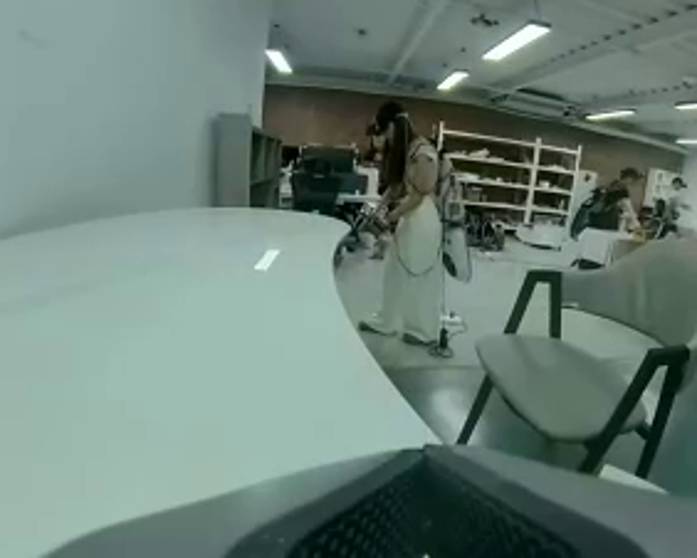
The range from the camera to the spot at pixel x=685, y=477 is 38in.
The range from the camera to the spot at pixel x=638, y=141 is 159in.
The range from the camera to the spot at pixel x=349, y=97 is 188in.
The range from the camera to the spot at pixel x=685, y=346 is 21in.
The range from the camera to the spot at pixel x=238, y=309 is 13in.
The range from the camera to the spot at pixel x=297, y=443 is 7in.
